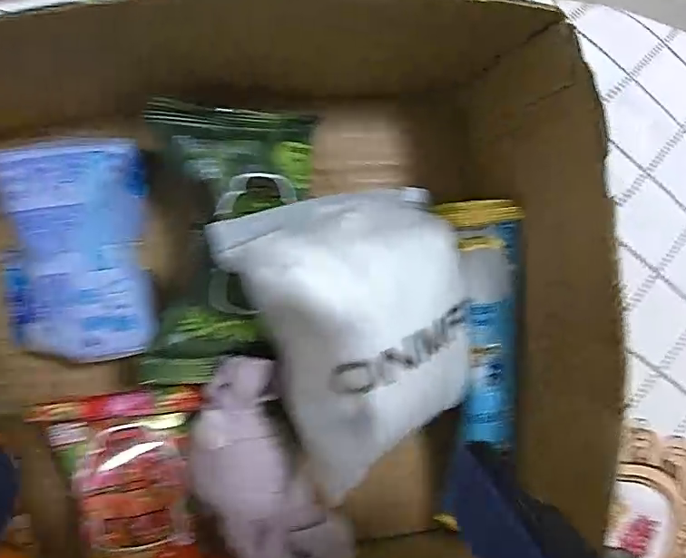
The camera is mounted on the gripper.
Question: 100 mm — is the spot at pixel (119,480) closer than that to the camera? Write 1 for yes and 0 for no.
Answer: 0

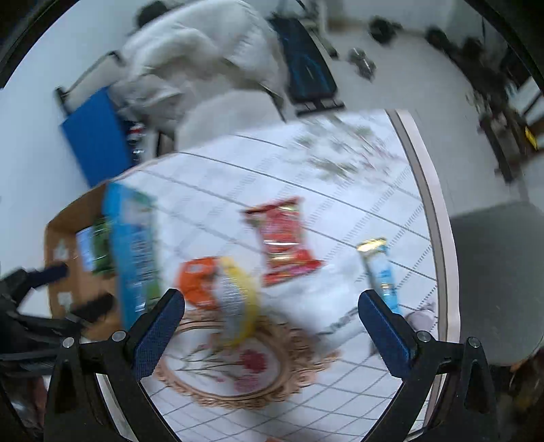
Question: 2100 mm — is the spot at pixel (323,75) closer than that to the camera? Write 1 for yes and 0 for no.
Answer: 1

